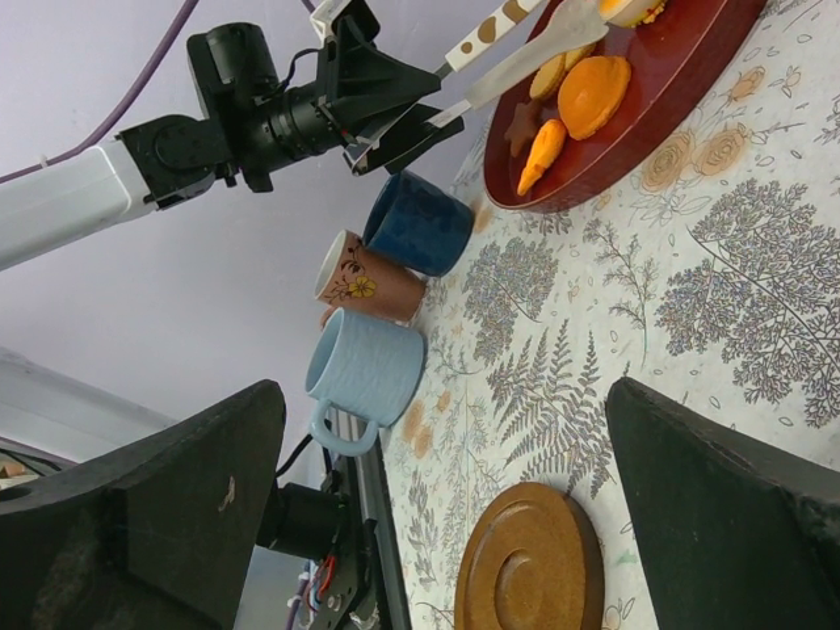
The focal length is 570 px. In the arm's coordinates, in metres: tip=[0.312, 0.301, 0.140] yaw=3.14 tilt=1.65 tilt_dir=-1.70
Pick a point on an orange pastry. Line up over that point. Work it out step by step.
Orange pastry: at (595, 85)
Going straight down, the gripper lands at: (773, 526)
Gap right in the picture ≈ 0.031 m, after correcting for the viewing angle (in raw pixels, the point is left of the landing spot)
Gap up in the picture ≈ 0.312 m
Picture right, in the arm's axes = (cos(yaw), sin(yaw)) = (cos(3.14), sin(3.14)) = (-1.000, 0.002)
Picture up, in the arm's axes = (-sin(yaw), cos(yaw)) = (-0.002, -1.000)
Move = gap right × picture right + gap up × picture up = 0.031 × (-1.000, 0.002) + 0.312 × (-0.002, -1.000) = (-0.032, -0.312) m
Goal = tip + move = (0.312, 0.301) + (-0.032, -0.312) = (0.280, -0.011) m
Distance to move = √((-0.032)² + (-0.312)²) = 0.314 m
Lined up before the move (within 0.02 m)? 0.314 ≥ 0.02, so no
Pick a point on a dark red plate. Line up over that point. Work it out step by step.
Dark red plate: at (660, 45)
Going straight down, the gripper lands at: (773, 526)
Gap right in the picture ≈ 0.075 m, after correcting for the viewing angle (in raw pixels, the point is left of the landing spot)
Gap up in the picture ≈ 0.310 m
Picture right, in the arm's axes = (cos(yaw), sin(yaw)) = (cos(3.14), sin(3.14)) = (-1.000, 0.002)
Picture up, in the arm's axes = (-sin(yaw), cos(yaw)) = (-0.002, -1.000)
Move = gap right × picture right + gap up × picture up = 0.075 × (-1.000, 0.002) + 0.310 × (-0.002, -1.000) = (-0.076, -0.310) m
Goal = tip + move = (0.312, 0.301) + (-0.076, -0.310) = (0.236, -0.009) m
Distance to move = √((-0.076)² + (-0.310)²) = 0.319 m
Lined up before the move (within 0.02 m)? 0.319 ≥ 0.02, so no
